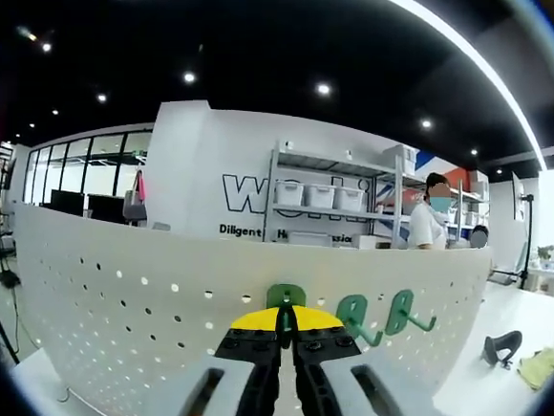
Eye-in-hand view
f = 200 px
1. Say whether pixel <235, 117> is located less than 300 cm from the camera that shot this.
yes
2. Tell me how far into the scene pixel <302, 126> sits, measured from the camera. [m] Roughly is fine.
2.64 m
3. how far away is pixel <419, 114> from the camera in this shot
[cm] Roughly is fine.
227 cm
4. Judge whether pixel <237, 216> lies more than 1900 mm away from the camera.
yes
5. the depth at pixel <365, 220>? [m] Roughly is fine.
2.67 m
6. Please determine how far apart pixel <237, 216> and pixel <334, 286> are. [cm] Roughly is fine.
242 cm
